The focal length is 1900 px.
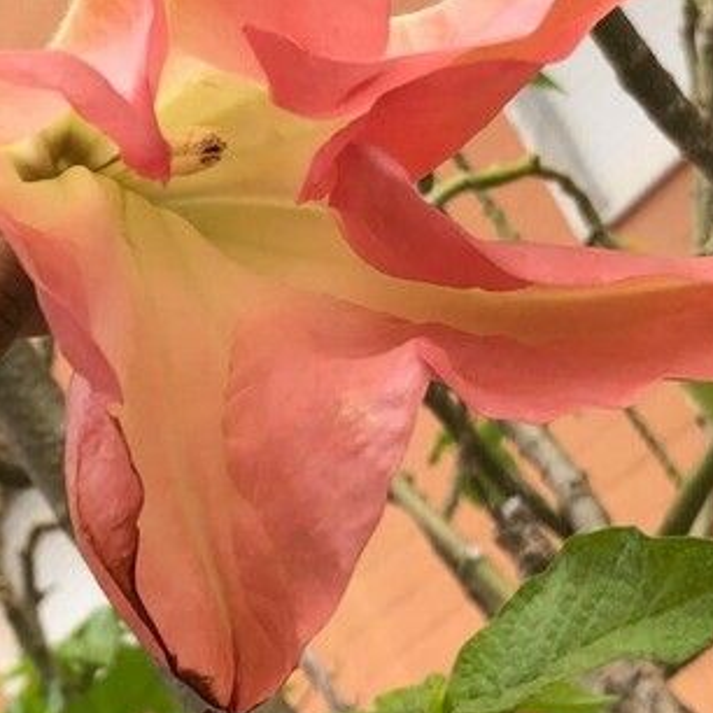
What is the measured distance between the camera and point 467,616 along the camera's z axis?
2.67 m

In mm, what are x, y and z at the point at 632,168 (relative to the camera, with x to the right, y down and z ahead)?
(320, -218, 2224)

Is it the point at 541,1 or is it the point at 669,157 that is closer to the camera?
the point at 541,1

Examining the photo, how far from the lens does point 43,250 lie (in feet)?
1.00

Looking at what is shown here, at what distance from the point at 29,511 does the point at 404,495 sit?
225cm

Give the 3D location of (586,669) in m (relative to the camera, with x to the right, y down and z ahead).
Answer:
(0.07, 0.09, 0.56)

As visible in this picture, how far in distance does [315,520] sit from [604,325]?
64mm

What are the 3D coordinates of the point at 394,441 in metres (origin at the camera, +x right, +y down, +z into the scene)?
(0.01, 0.01, 0.32)

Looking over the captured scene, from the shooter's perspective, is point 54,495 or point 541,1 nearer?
point 541,1

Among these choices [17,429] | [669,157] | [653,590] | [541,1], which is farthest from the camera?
[669,157]

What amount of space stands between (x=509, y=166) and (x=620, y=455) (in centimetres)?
149

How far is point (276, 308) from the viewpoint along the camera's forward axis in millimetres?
344

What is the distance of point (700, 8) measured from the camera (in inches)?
40.7

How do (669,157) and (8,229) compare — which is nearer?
(8,229)

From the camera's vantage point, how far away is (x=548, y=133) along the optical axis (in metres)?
2.28

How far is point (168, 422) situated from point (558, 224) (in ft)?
6.75

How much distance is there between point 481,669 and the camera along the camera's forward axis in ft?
1.96

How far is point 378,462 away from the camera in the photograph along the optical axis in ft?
1.05

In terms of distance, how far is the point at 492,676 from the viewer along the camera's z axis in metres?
0.59

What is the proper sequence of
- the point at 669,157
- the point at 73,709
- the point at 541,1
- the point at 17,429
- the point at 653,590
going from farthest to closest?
1. the point at 669,157
2. the point at 73,709
3. the point at 17,429
4. the point at 653,590
5. the point at 541,1

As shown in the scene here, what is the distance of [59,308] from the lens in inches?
11.8

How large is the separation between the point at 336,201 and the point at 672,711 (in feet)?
1.59

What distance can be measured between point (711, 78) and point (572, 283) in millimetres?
695
